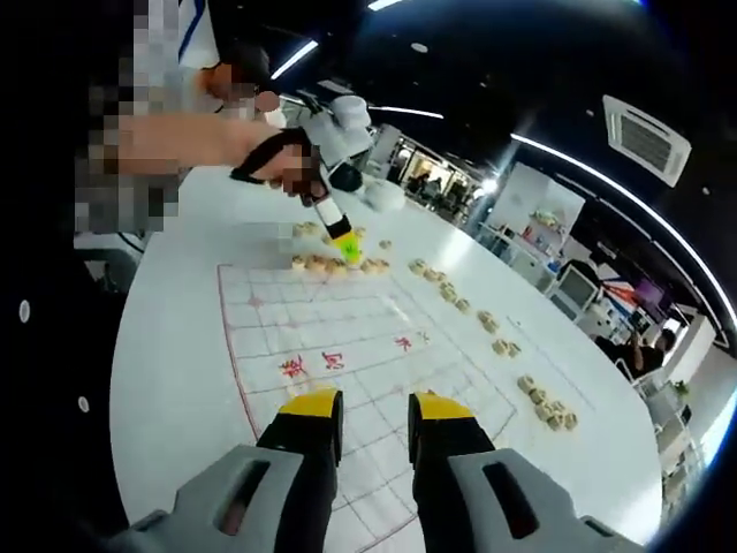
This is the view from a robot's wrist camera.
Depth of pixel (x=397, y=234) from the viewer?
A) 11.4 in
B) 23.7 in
B
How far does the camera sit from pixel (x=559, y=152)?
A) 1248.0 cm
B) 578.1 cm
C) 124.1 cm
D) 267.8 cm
D
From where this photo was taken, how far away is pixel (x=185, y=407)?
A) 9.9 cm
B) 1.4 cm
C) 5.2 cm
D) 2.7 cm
A
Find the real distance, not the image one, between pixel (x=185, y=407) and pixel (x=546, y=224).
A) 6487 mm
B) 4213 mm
B
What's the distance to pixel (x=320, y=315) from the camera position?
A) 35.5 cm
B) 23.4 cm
B
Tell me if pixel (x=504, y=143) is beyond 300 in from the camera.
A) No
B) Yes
A
